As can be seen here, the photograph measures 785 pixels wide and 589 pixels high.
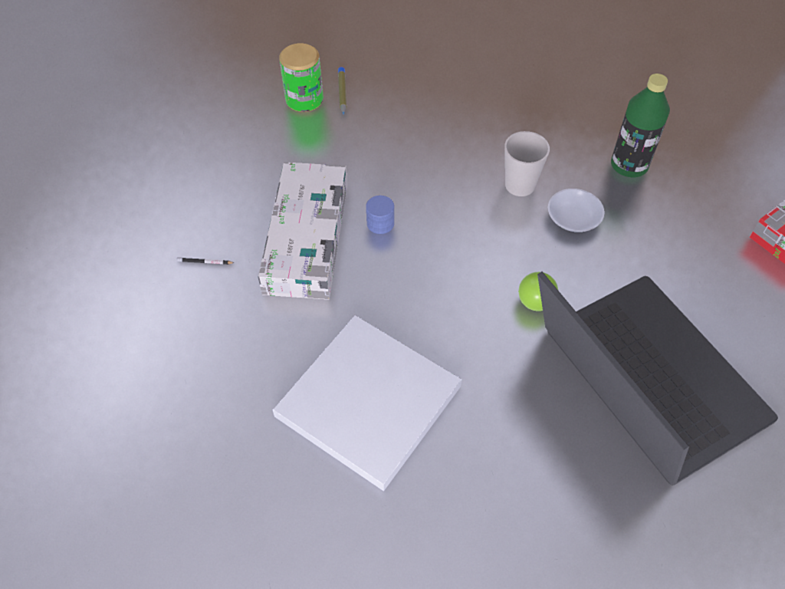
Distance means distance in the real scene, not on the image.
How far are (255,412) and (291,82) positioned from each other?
0.645 metres

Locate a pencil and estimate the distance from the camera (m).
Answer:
(203,261), 1.356 m

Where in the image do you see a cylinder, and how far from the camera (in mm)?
[379, 214], 1358 mm

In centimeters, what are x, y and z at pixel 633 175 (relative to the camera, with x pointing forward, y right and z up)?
(146.0, 43.7, 21.6)

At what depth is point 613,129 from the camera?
1.534 m

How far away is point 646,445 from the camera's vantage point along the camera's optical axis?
1124mm

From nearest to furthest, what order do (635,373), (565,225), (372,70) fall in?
(635,373)
(565,225)
(372,70)

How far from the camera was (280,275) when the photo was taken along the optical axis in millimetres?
1283

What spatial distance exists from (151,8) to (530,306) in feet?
3.567

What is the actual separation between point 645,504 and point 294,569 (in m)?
0.490

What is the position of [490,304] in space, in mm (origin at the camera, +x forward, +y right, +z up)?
(1311, 159, -17)

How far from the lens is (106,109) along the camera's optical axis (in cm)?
157.3

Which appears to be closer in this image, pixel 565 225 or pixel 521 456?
pixel 521 456

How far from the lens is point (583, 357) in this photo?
3.804ft

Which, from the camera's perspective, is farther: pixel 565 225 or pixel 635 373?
pixel 565 225

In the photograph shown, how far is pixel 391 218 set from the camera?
1.374 metres

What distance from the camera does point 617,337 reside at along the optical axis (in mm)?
1261

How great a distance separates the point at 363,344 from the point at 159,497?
36.8 centimetres

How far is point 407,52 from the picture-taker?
166.3 cm
